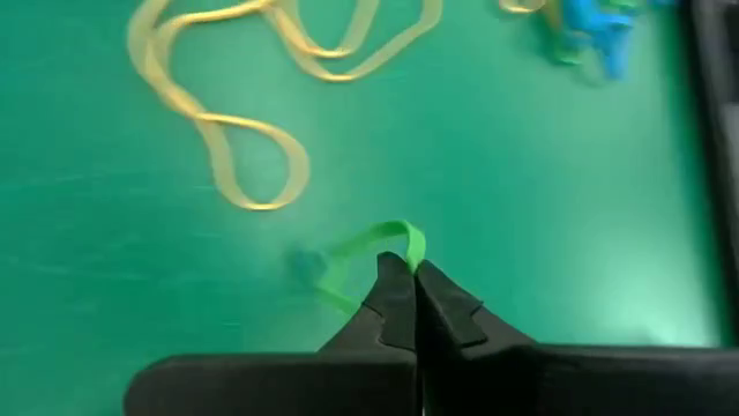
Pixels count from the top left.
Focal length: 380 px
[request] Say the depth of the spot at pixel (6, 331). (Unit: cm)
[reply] 11.9 centimetres
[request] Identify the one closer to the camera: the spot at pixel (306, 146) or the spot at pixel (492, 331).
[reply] the spot at pixel (492, 331)
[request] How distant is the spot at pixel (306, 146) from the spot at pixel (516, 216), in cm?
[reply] 12.8 centimetres
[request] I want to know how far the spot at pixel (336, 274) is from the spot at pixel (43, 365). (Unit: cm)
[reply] 10.6 centimetres
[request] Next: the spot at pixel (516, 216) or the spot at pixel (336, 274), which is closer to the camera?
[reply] the spot at pixel (336, 274)
